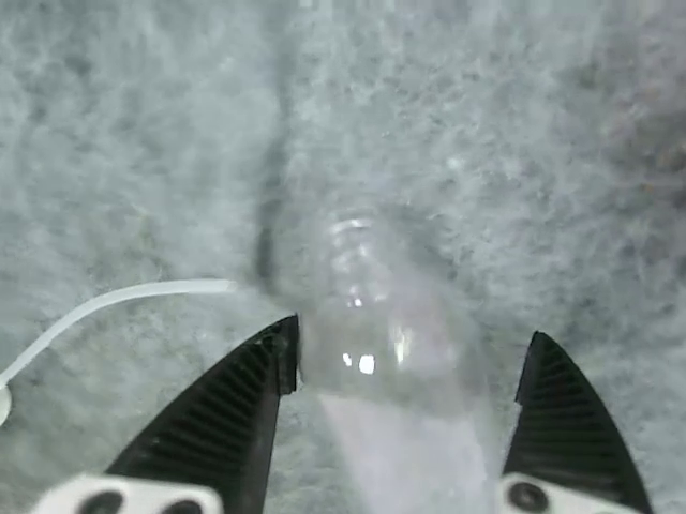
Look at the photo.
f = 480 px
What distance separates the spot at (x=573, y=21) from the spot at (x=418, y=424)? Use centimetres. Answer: 12.1 cm
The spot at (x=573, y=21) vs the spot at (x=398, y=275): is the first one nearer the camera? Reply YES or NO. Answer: YES
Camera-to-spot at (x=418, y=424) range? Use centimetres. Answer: 15.6 cm
